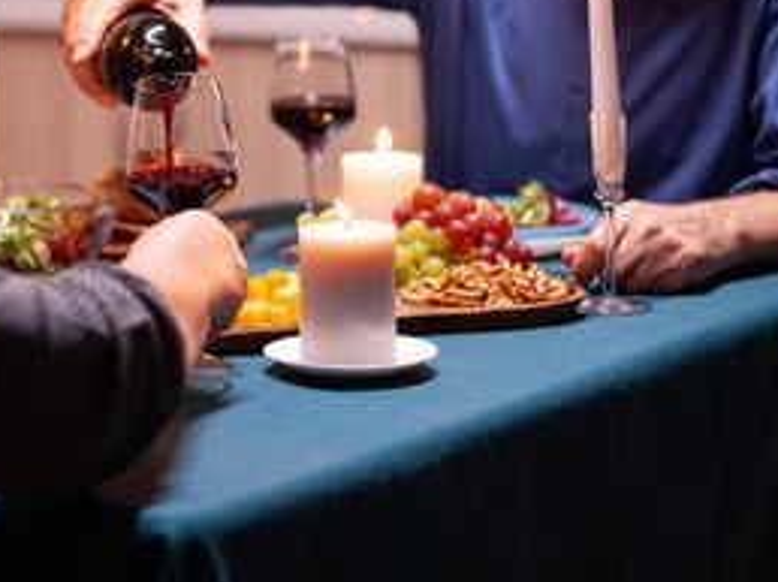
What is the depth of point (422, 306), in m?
1.789
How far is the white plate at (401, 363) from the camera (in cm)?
157.7
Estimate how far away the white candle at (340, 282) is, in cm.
156.1
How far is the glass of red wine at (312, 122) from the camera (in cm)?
224.8
